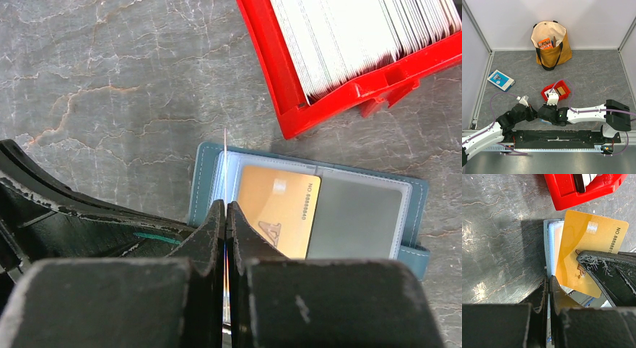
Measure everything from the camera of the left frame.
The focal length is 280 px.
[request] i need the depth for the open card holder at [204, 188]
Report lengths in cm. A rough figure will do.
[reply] ~17 cm
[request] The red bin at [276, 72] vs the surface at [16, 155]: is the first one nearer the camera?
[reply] no
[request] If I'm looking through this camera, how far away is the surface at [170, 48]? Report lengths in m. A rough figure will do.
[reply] ~0.24 m
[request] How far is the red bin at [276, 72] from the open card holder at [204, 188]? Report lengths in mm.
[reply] ~86 mm
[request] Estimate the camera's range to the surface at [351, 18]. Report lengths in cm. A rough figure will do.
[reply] ~14 cm
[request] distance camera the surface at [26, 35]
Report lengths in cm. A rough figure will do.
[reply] ~29 cm
